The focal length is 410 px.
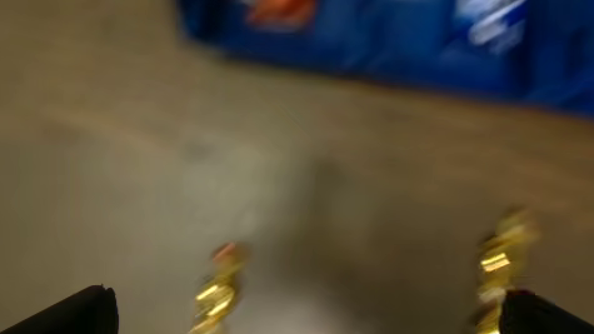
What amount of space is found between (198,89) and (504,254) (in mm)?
216

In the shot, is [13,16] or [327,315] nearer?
[327,315]

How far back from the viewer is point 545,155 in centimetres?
25.2

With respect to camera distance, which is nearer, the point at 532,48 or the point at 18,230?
the point at 532,48

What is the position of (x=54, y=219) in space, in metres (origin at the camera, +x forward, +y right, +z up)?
(0.256, -0.149, -0.032)

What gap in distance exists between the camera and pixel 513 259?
246 mm

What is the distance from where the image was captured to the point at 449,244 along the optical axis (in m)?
0.249

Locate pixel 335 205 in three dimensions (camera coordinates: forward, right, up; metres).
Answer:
(0.252, 0.024, -0.024)

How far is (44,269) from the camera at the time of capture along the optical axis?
0.253 m

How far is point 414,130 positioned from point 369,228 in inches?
2.66

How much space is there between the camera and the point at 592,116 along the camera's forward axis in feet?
0.833

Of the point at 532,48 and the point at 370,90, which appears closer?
the point at 532,48

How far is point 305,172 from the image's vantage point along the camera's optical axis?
255 millimetres

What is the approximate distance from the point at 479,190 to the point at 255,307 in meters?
0.155

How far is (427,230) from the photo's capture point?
0.250 metres

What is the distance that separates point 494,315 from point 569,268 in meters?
0.058

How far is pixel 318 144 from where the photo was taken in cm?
25.6

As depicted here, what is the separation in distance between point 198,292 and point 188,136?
95 millimetres

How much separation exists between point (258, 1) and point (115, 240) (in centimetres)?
16.6

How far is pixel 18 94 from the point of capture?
263 millimetres

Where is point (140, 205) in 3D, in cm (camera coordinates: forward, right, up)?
(25.5, -9.6, -2.4)
